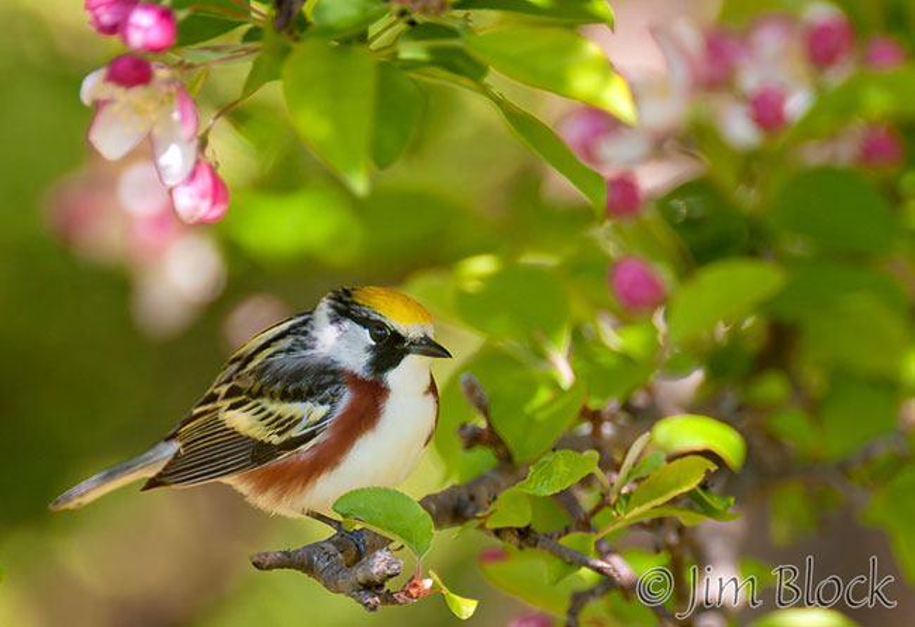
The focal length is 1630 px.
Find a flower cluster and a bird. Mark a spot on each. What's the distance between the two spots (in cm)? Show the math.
Flower cluster: pixel (140, 241), depth ≈ 60.2 cm
Bird: pixel (303, 410), depth ≈ 39.9 cm
Offset in the image plane ≈ 9.4 cm
Depth offset = 60.2 - 39.9 = 20.3 cm
Straight-line distance = sqrt(offset in the image plane^2 + depth offset^2) = sqrt(9.4^2 + 20.3^2) = 22.4 cm
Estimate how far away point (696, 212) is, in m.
0.53
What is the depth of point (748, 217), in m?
0.53
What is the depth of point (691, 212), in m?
0.53
